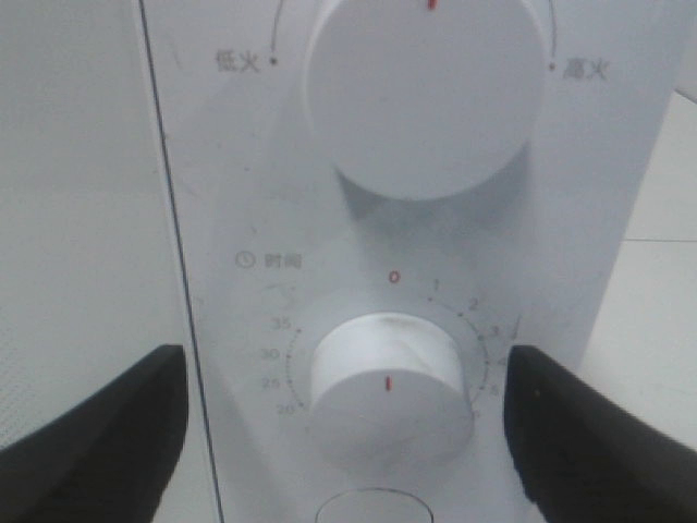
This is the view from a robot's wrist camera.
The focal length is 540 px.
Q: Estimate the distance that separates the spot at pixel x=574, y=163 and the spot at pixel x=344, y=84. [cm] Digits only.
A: 5.1
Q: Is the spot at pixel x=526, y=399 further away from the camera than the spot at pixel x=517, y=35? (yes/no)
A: Yes.
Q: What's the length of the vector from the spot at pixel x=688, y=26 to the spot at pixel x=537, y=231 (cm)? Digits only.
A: 4.4
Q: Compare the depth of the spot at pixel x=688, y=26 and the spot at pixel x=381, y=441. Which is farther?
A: spot at pixel x=381, y=441
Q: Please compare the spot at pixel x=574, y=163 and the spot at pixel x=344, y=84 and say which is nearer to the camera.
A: spot at pixel x=344, y=84
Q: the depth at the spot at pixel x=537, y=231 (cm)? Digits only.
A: 11.2
